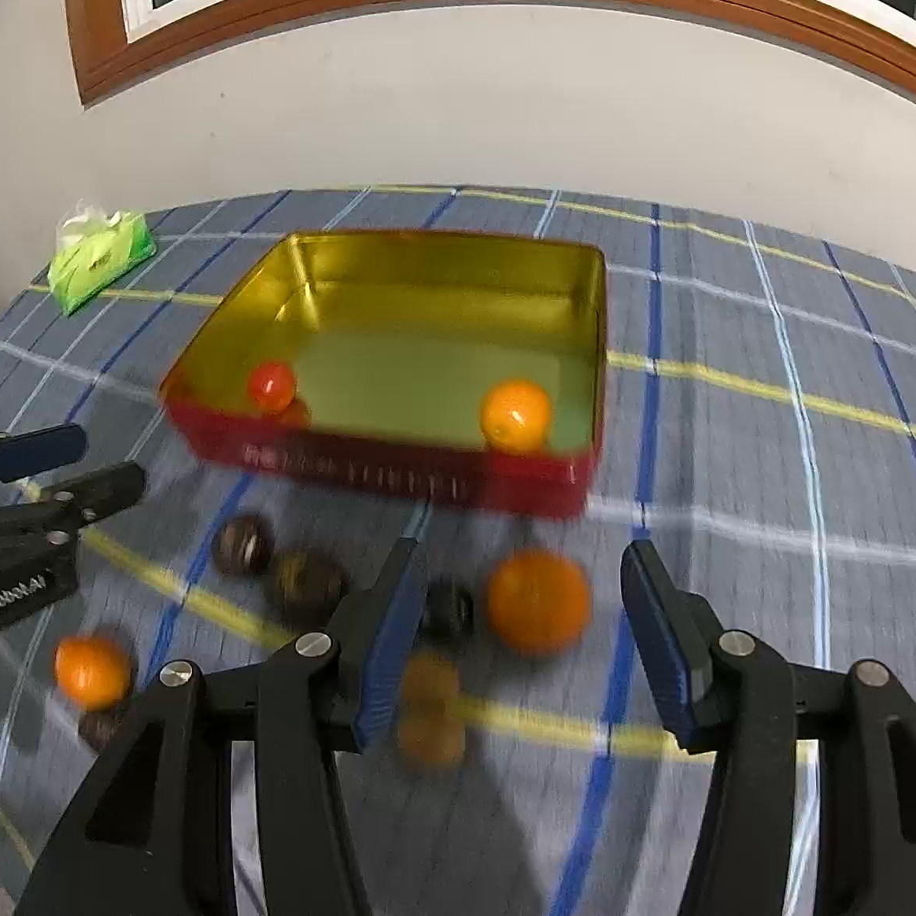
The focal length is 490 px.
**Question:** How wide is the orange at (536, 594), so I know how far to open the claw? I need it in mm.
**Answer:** 40 millimeters.

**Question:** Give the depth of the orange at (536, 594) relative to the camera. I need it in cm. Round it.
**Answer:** 17 centimeters.

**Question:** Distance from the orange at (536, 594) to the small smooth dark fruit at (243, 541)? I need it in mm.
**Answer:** 132 millimeters.

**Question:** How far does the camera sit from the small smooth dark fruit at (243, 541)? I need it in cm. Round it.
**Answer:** 19 centimeters.

